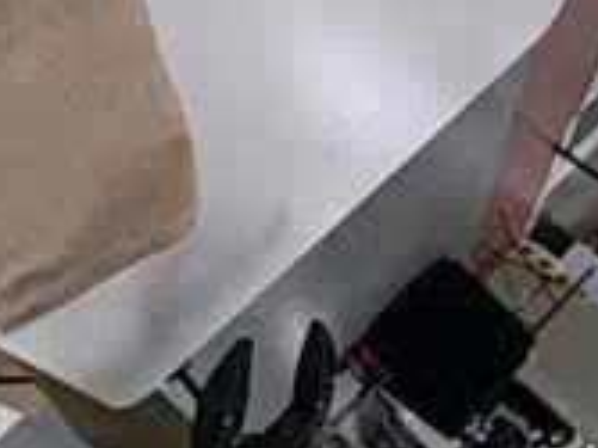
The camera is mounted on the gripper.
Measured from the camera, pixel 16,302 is 17 inches away.
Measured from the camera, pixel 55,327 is 20 inches away.
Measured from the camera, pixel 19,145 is 14 inches away.
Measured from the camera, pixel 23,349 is 20 inches away.
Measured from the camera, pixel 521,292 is 239 inches away.
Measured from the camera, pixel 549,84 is 167 inches away.
